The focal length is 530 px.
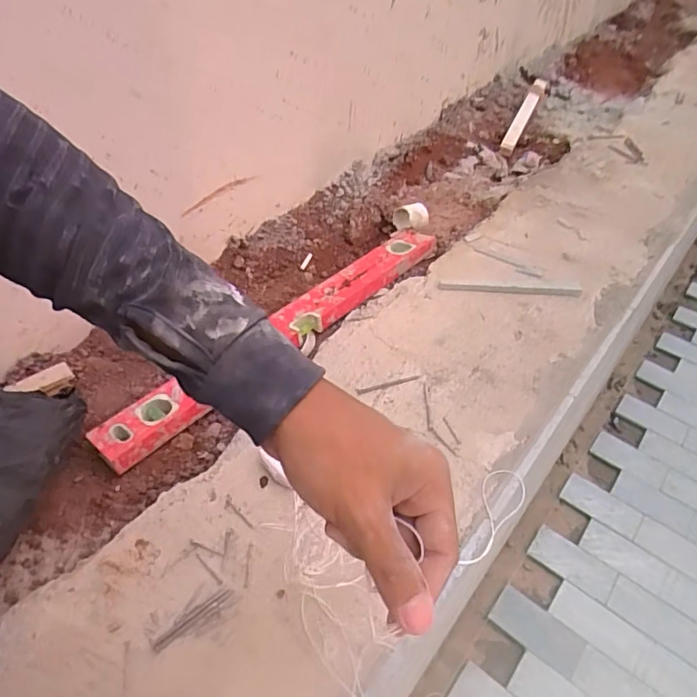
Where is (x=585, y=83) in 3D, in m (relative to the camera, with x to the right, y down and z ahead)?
(0.593, -0.662, 1.333)

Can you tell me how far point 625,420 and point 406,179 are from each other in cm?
112.5

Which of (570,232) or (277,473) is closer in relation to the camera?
(277,473)

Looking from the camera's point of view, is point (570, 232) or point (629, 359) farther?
point (629, 359)

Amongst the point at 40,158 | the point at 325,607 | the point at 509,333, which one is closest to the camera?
the point at 40,158

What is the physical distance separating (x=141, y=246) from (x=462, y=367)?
48.6cm

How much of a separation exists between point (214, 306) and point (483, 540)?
381mm

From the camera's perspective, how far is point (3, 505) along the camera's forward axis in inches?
19.25

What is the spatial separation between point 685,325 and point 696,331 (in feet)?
0.132

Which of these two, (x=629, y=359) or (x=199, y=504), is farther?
(x=629, y=359)

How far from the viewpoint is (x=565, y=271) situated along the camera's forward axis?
78.6 centimetres

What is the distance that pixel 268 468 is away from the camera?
0.547 meters

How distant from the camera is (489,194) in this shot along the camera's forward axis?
1.006m

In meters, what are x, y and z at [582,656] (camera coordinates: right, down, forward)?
(0.510, 0.673, 1.164)

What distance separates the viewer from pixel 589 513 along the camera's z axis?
1409mm

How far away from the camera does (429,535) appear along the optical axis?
0.836ft

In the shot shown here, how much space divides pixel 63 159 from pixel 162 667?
1.301ft

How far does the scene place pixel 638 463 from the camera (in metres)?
1.526

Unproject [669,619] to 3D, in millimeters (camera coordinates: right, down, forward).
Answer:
(744, 628, 1234)

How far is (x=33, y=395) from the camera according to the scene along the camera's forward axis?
0.549 m

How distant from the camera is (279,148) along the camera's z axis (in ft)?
2.637

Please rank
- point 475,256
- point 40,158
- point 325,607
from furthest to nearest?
point 475,256 > point 325,607 > point 40,158

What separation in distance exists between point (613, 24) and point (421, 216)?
3.985ft
